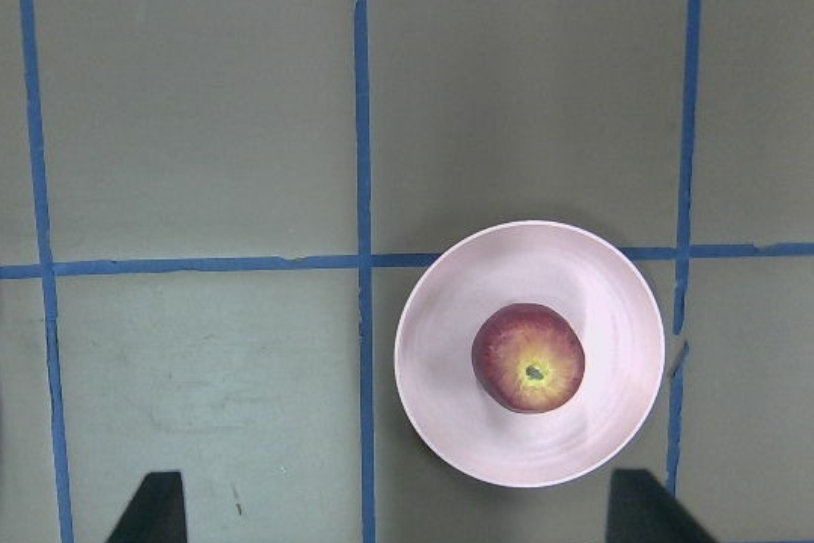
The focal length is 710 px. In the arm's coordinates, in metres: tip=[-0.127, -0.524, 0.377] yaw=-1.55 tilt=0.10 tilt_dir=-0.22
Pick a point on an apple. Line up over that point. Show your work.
Apple: at (528, 350)
Spot straight below the gripper: (359, 316)
Gap right in the picture: about 0.110 m
Gap up in the picture: about -0.017 m
Picture right, in the arm's axes = (cos(yaw), sin(yaw)) = (cos(-1.55), sin(-1.55)) = (0.021, -1.000)
Picture up, in the arm's axes = (-sin(yaw), cos(yaw)) = (1.000, 0.021)
Move = gap right * picture right + gap up * picture up = 0.110 * (0.021, -1.000) + (-0.017) * (1.000, 0.021) = (-0.015, -0.110) m
New position = tip + move = (-0.127, -0.524) + (-0.015, -0.110) = (-0.142, -0.634) m
Length of the move = sqrt((-0.015)^2 + (-0.110)^2) = 0.111 m
Already lined up (within 0.02 m)? 0.111 >= 0.02, so no
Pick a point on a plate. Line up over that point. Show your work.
Plate: at (553, 264)
Spot straight below the gripper: (359, 316)
Gap right in the picture: about 0.144 m
Gap up in the picture: about 0.037 m
Picture right, in the arm's axes = (cos(yaw), sin(yaw)) = (cos(-1.55), sin(-1.55)) = (0.021, -1.000)
Picture up, in the arm's axes = (-sin(yaw), cos(yaw)) = (1.000, 0.021)
Move = gap right * picture right + gap up * picture up = 0.144 * (0.021, -1.000) + 0.037 * (1.000, 0.021) = (0.040, -0.143) m
New position = tip + move = (-0.127, -0.524) + (0.040, -0.143) = (-0.087, -0.667) m
Length of the move = sqrt(0.040^2 + (-0.143)^2) = 0.148 m
Already lined up (within 0.02 m)? 0.148 >= 0.02, so no
